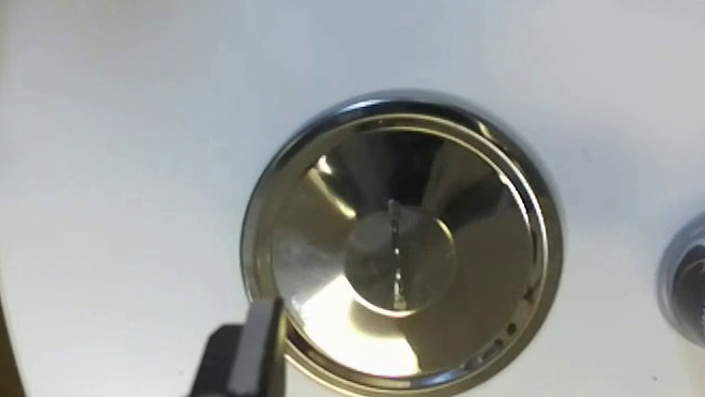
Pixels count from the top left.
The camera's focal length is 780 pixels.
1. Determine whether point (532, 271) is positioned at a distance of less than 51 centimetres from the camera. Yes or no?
yes
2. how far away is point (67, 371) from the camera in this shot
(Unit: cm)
Depth: 27 centimetres.
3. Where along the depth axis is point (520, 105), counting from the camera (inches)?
9 inches or so.
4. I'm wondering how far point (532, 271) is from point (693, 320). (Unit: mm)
The distance is about 48 millimetres.
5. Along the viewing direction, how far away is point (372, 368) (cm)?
Maybe 25 centimetres.
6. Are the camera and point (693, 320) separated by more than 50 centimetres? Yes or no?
no
